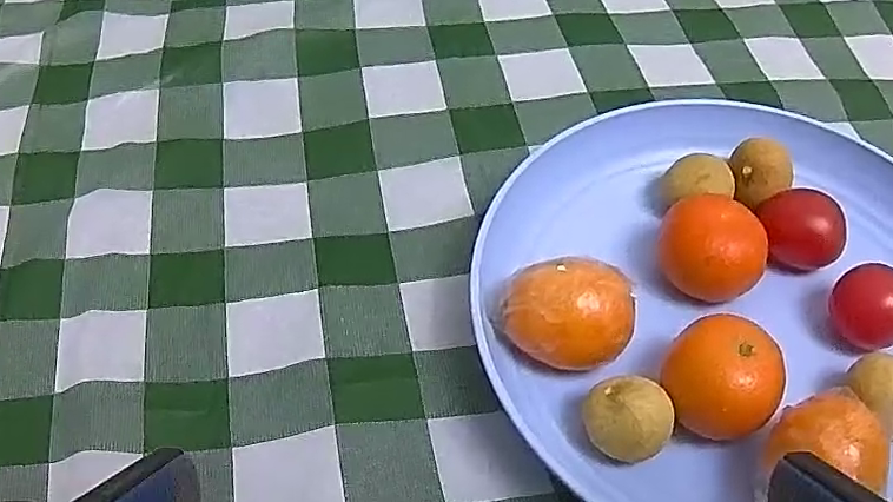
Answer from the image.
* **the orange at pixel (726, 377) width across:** 3.7 centimeters
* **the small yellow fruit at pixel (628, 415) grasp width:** 2.5 centimeters
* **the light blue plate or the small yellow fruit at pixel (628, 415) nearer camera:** The small yellow fruit
